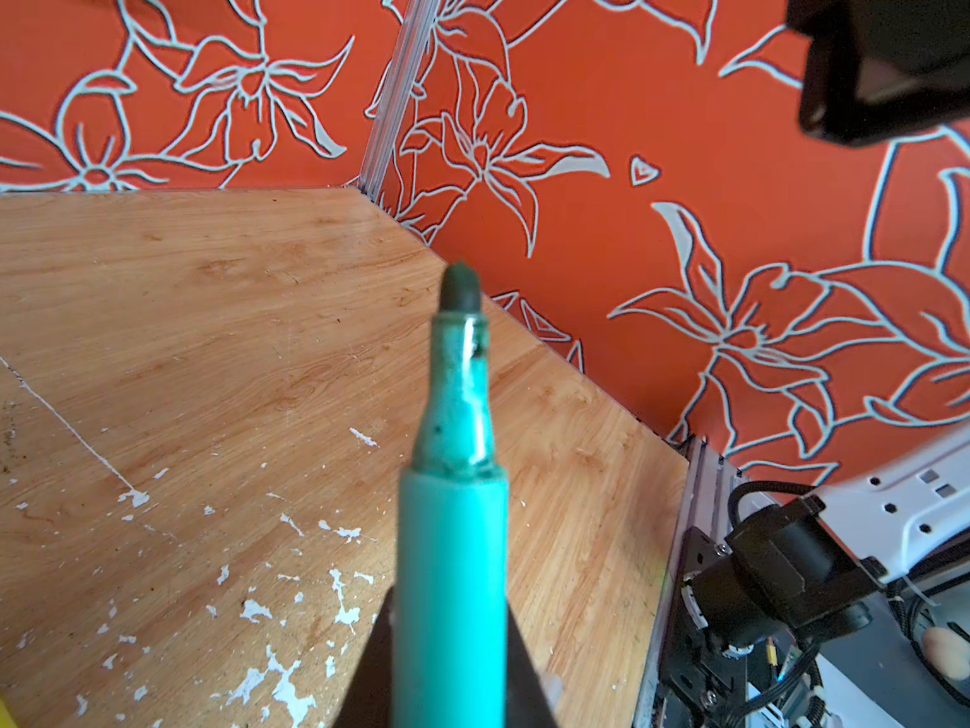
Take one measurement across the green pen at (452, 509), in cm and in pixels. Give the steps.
Actual span ~ 1.4 cm
Endpoints: (399, 509), (506, 511)
Span in the image = sqrt((506 - 399)**2 + (511 - 509)**2) = 107 px
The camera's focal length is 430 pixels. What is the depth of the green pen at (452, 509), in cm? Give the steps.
Distance from the camera = focal length * actual span / span in the image = 430 * 1.4 / 107 = 5.6 cm
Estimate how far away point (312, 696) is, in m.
0.248
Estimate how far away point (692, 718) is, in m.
0.337
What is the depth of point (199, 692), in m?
0.230
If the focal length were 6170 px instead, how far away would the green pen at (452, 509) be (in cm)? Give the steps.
Distance from the camera = focal length * actual span / span in the image = 6170 * 1.4 / 107 = 80.7 cm
